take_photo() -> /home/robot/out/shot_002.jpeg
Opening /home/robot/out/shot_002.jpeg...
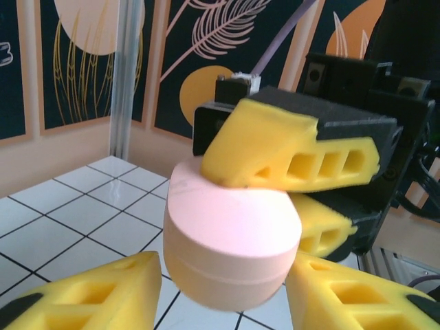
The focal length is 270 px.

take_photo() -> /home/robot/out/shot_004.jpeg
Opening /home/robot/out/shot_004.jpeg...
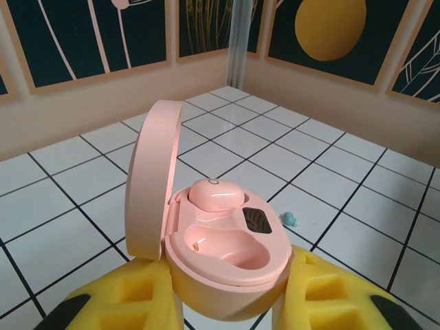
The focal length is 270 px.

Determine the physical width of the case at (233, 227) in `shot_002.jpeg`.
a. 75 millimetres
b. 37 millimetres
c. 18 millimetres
b. 37 millimetres
